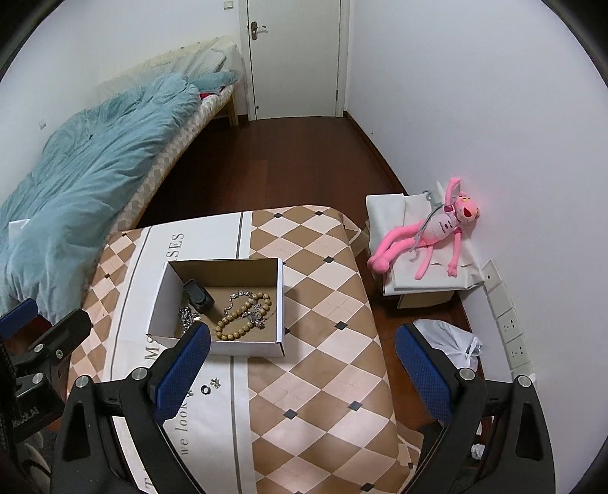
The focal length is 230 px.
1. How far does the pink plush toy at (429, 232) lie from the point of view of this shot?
70.8 cm
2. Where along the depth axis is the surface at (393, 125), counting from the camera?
111.4 cm
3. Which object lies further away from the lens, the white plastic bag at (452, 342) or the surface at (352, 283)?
The white plastic bag at (452, 342)
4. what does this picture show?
a bedroom seen from above a table with a checkered cloth and an open box of beads and small items, with an unmade bed on the left and robot grippers in the foreground.
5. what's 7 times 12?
84
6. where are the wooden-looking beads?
they're in the open box on the table.
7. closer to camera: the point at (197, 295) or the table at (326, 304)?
The point at (197, 295)
